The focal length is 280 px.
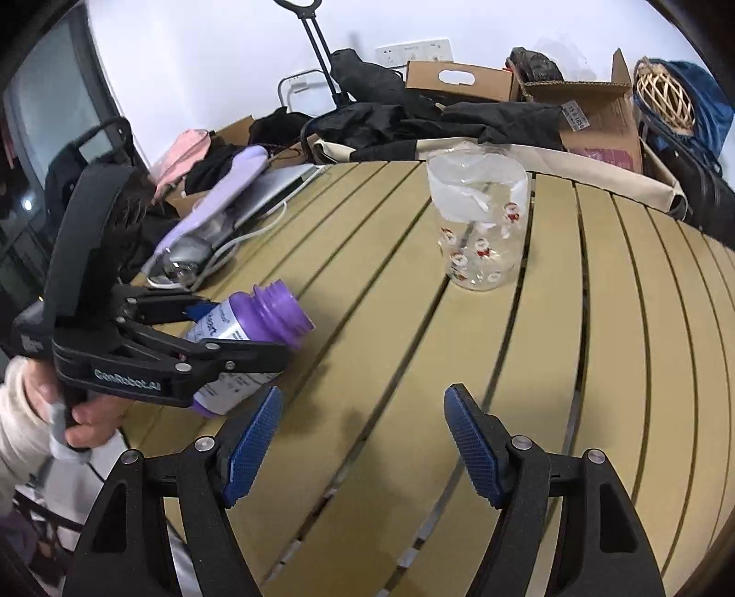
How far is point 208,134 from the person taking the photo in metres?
1.04

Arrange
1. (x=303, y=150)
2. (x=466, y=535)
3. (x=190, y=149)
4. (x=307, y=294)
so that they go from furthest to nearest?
(x=190, y=149) → (x=303, y=150) → (x=307, y=294) → (x=466, y=535)

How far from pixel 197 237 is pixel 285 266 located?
13.2 centimetres

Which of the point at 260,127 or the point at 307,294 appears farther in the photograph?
the point at 260,127

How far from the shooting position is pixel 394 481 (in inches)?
5.33

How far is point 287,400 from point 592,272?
0.27 m

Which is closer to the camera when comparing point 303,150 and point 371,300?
point 371,300

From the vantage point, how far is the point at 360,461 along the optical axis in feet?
0.48

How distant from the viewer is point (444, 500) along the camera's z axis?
0.12m

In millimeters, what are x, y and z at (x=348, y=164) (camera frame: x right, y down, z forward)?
(-27, -270, 468)

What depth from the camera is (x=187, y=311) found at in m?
0.18

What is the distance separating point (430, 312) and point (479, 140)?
31.6cm

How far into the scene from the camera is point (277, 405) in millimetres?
104

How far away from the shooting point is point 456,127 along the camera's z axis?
37.6 cm

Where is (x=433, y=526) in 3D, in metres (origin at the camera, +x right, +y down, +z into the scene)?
(0.037, 0.112, 0.112)

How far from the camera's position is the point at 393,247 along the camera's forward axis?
0.27m

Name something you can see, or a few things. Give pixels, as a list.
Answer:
- clear glass jar (478, 216)

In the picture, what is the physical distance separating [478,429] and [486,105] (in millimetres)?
449
